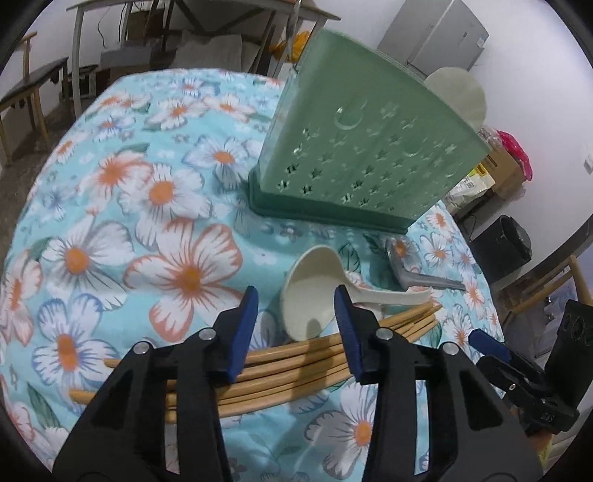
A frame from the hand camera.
**Ranking the metal spoon at column 414, row 278 and the green star-punched utensil caddy at column 363, row 159 by distance from the camera, which comes out farther? Tell me briefly.**
The metal spoon, by depth.

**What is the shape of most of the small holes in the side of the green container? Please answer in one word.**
Star

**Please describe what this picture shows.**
A black gripper is positioned over a table with a blue floral cloth, on which there are a green perforated container, spoons and a bundle of wooden sticks.

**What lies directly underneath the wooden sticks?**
A floral tablecloth

**Estimate how far from the lens the cream plastic spoon at column 311, row 296 is. Measure in m. Answer in a sentence.**
Its depth is about 0.130 m.

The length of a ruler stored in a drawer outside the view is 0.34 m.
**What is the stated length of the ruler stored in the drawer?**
The stated length of the ruler is 0.34 m.

**Could you estimate how far the point at column 356, row 348 is from the camera? Measure in m. Tell me briefly.**
0.073 m from the camera.

**How do the cream utensil at column 460, row 92 and the point at column 172, row 361 compare, which is closer to the camera? Tell me briefly.**
Looks like the point at column 172, row 361.

